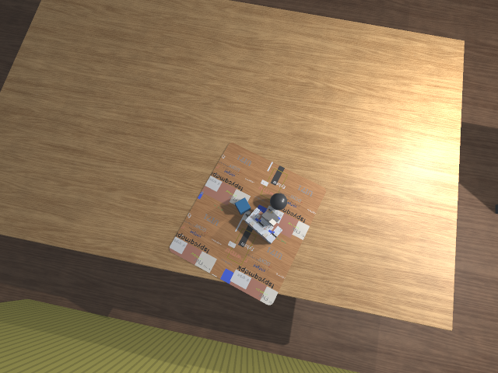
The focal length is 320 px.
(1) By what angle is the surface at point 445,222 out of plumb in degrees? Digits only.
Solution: 90
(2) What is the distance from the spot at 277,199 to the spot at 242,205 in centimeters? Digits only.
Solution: 11
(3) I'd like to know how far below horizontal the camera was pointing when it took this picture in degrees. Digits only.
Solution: 76
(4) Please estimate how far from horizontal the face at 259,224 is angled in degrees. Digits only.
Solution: 0
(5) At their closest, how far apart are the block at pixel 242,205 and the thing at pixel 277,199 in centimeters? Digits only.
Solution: 6
